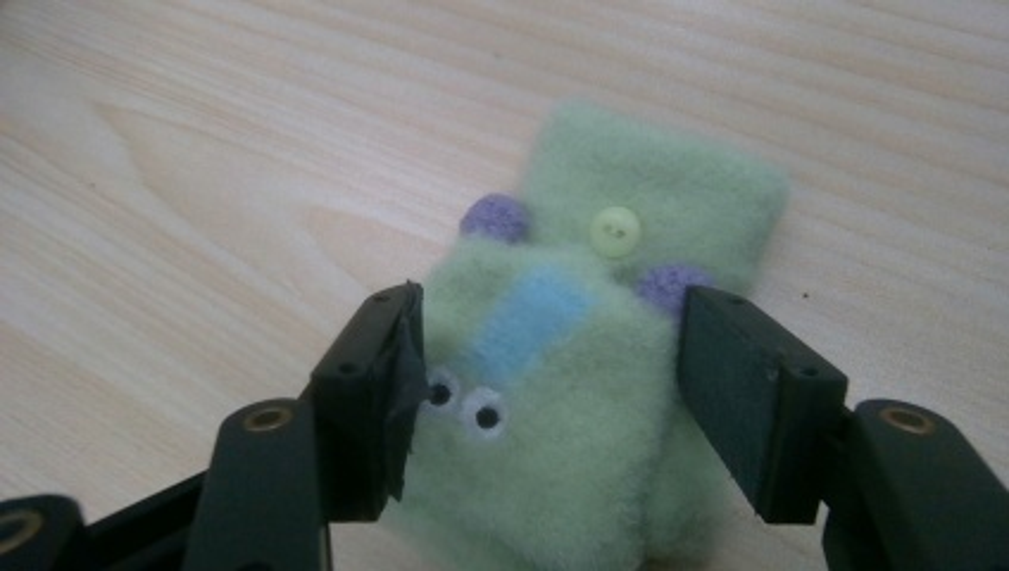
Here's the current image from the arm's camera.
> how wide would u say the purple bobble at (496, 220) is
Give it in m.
0.014 m
